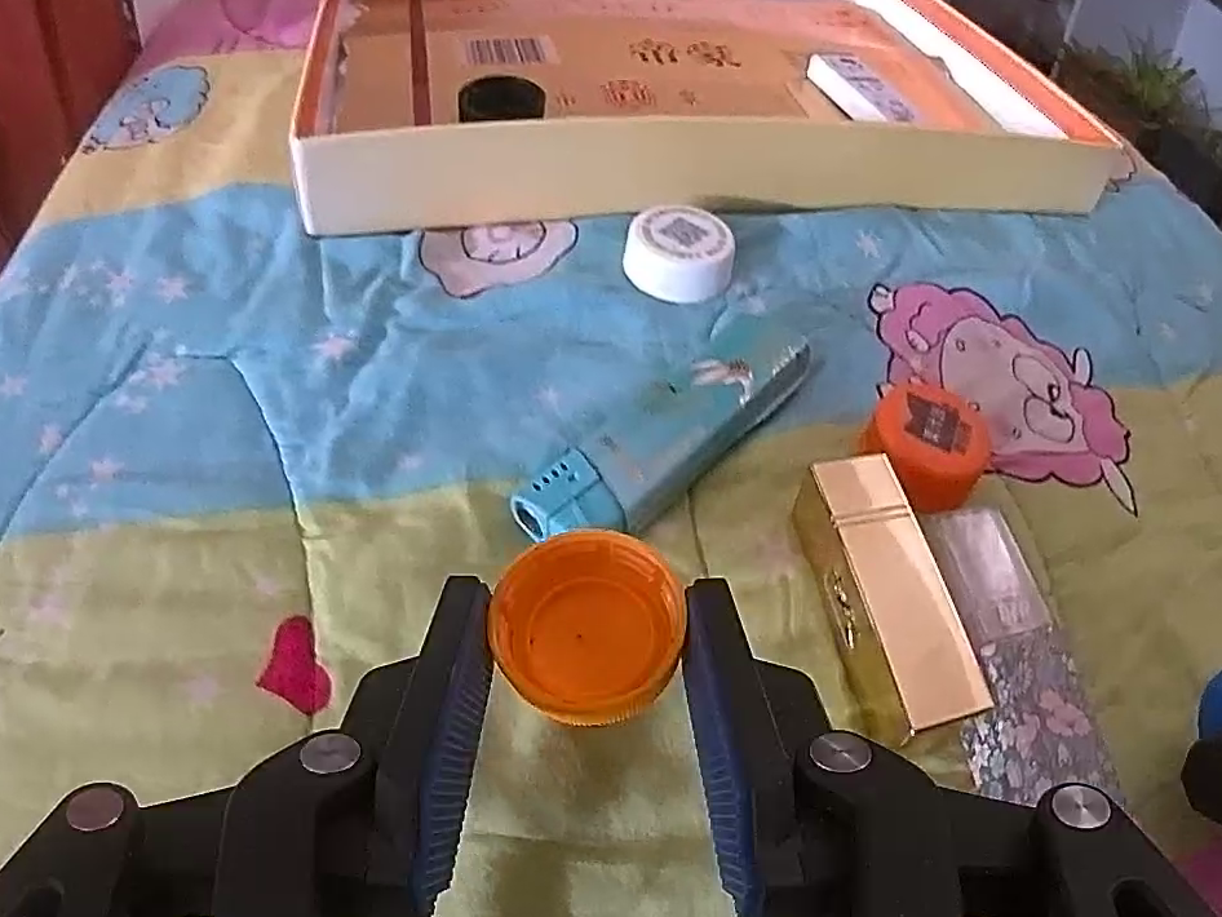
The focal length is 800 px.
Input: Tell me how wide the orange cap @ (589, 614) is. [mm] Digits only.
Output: 31
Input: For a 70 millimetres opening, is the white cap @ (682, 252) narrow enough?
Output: yes
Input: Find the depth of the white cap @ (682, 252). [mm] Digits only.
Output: 208
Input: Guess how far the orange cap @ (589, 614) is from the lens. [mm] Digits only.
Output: 122
